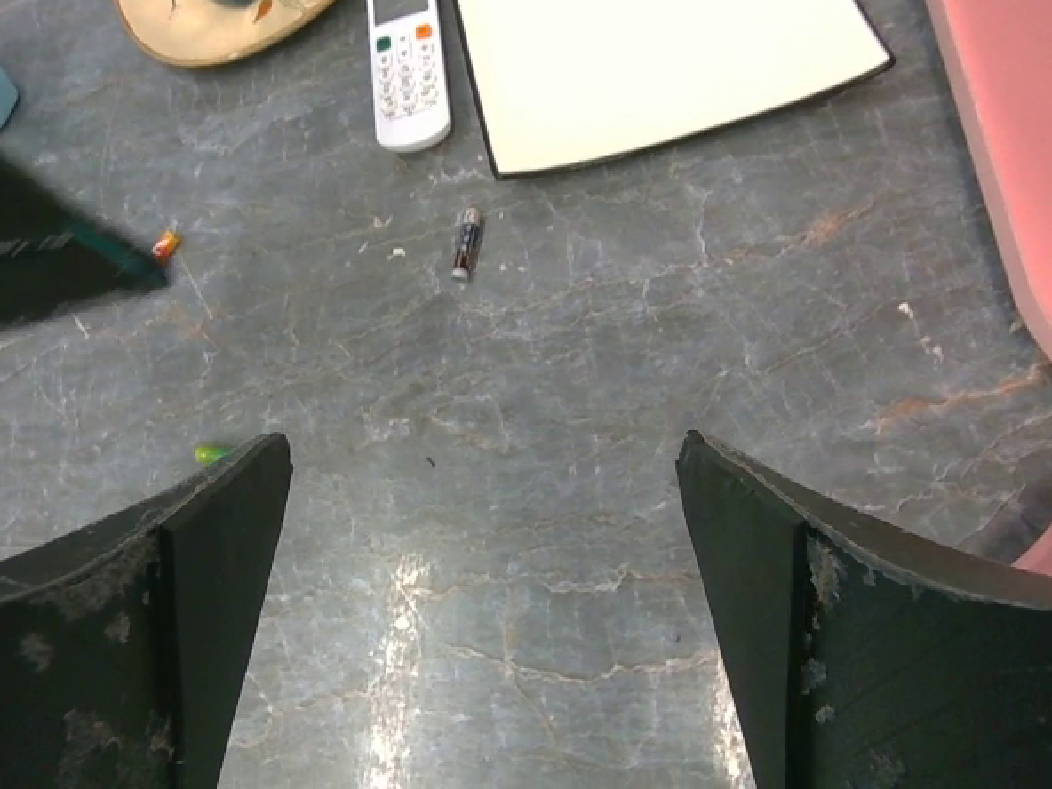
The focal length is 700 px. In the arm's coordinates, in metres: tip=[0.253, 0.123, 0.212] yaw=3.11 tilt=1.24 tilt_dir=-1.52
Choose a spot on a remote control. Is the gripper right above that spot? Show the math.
Remote control: at (406, 29)
Where the gripper would land: (584, 540)
Offset right in the picture ≈ -0.089 m
Offset up in the picture ≈ 0.308 m
Picture right, in the arm's axes = (cos(yaw), sin(yaw)) = (cos(3.11), sin(3.11)) = (-1.000, 0.032)
Picture up, in the arm's axes = (-sin(yaw), cos(yaw)) = (-0.032, -1.000)
Move = offset right · picture right + offset up · picture up = -0.089 · (-1.000, 0.032) + 0.308 · (-0.032, -1.000) = (0.079, -0.311) m
Target = tip + move = (0.253, 0.123) + (0.079, -0.311) = (0.332, -0.188) m
Distance to move = √(0.079² + (-0.311)²) = 0.321 m
Lined up (within 0.02 m)? 0.321 ≥ 0.02, so no
